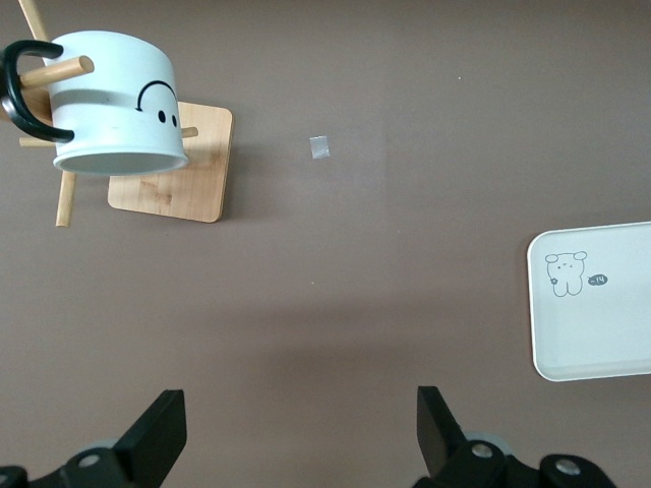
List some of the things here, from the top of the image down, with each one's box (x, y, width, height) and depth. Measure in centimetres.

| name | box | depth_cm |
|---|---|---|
| wooden mug rack | [18, 0, 215, 228] | 55.0 |
| white mug | [2, 32, 186, 143] | 27.2 |
| white rectangular tray | [528, 223, 123, 158] | 55.9 |

